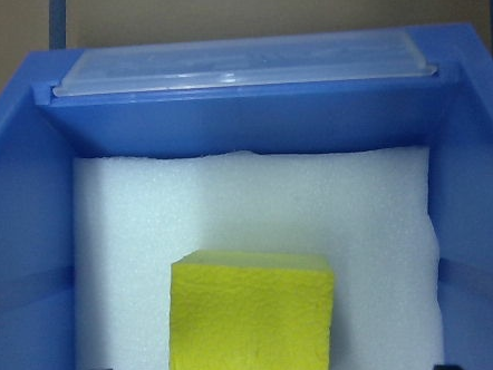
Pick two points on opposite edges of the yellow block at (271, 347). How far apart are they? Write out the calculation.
Real size ~ 5.7 cm
Opposite edges: (170, 342), (328, 350)
Apparent size = sqrt((328 - 170)**2 + (350 - 342)**2) = 158 px
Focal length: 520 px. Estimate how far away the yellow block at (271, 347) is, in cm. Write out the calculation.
Distance from the camera = focal length * real size / apparent size = 520 * 5.7 / 158 = 18.8 cm
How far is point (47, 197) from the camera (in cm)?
22.3
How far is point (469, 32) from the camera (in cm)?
20.8
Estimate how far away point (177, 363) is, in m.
0.189
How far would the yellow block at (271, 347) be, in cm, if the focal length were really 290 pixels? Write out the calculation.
Distance from the camera = focal length * real size / apparent size = 290 * 5.7 / 158 = 10.5 cm
